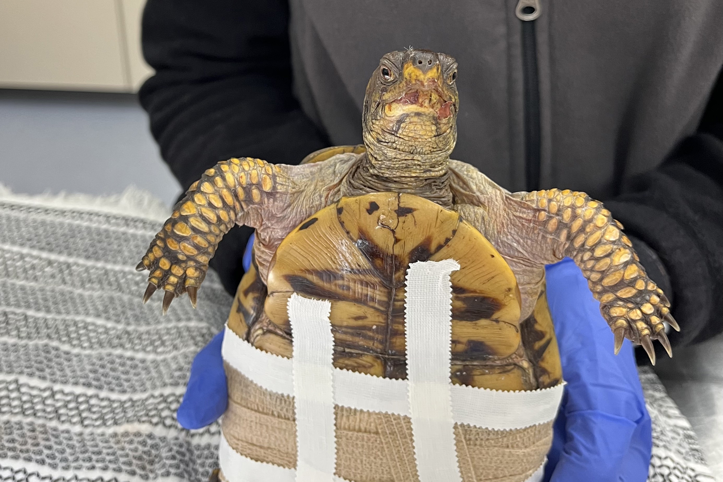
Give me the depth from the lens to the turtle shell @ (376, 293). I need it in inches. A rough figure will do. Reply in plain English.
Around 9 in.
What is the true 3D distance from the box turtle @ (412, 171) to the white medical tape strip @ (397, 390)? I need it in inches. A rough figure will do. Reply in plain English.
My estimate is 3 in.
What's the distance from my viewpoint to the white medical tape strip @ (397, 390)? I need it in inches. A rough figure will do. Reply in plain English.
9 in or so.
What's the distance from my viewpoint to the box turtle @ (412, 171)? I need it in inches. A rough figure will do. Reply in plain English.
The depth is 9 in.
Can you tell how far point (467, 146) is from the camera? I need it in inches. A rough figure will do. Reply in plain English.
13 in, roughly.
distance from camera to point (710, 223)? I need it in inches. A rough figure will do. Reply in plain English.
Somewhere near 12 in.
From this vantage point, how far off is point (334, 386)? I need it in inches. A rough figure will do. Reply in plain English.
9 in or so.
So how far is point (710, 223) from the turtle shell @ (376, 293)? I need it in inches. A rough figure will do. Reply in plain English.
About 6 in.
